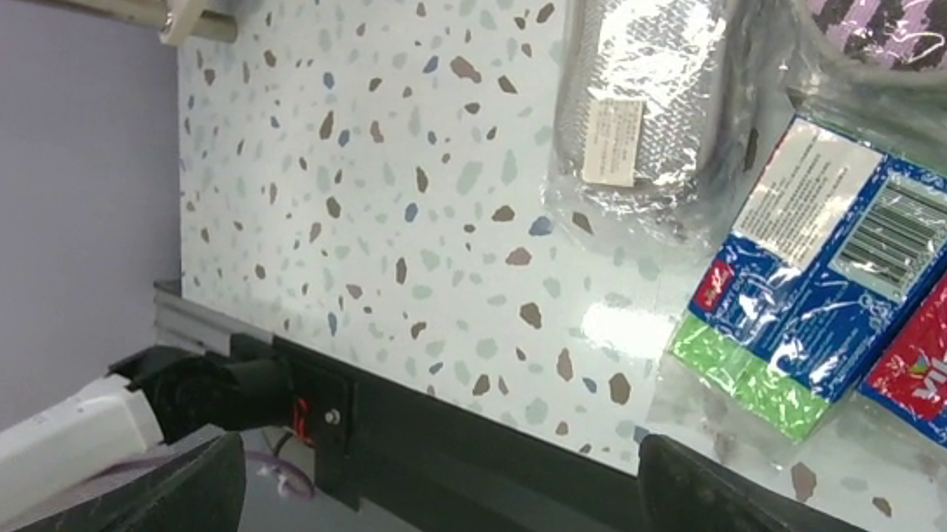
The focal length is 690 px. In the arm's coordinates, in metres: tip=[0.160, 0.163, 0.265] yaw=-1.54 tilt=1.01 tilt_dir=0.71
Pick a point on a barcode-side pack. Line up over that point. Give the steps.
Barcode-side pack: pixel (844, 234)
Where the gripper would land: (773, 358)
Gap right in the image: about 0.023 m
Gap up in the image: about 0.050 m
Image right, in the arm's axes = (cos(yaw), sin(yaw)) = (cos(-1.54), sin(-1.54)) = (0.031, -1.000)
Image up, in the arm's axes = (-sin(yaw), cos(yaw)) = (1.000, 0.031)
Move = gap right * image right + gap up * image up = 0.023 * (0.031, -1.000) + 0.050 * (1.000, 0.031) = (0.051, -0.021) m
Target = tip + move = (0.160, 0.163) + (0.051, -0.021) = (0.211, 0.142) m
Distance to move = sqrt(0.051^2 + (-0.021)^2) = 0.055 m
Already lined up (within 0.02 m)? 0.055 >= 0.02, so no
